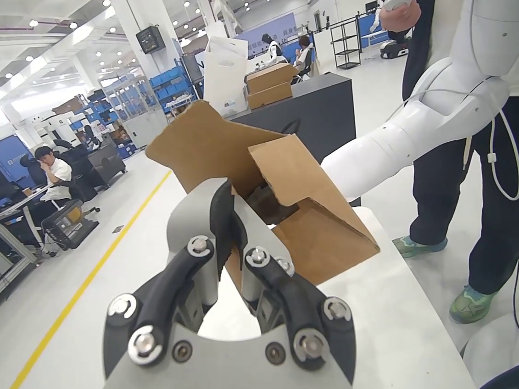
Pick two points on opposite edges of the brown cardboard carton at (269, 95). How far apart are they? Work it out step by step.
True size ≈ 20.8 cm
Edge pixels: (248, 102), (291, 88)
Size in pixels = √((291 - 248)² + (102 - 88)²) = 45 px
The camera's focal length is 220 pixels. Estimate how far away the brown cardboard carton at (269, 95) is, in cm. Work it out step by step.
Depth = focal length × true size / size in pixels = 220 × 20.8 / 45 = 101.7 cm
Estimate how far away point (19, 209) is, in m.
2.386
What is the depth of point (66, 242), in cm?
249.6
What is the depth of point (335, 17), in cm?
544.3
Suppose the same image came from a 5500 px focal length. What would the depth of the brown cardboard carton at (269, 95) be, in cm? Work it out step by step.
Depth = focal length × true size / size in pixels = 5500 × 20.8 / 45 = 2542.2 cm
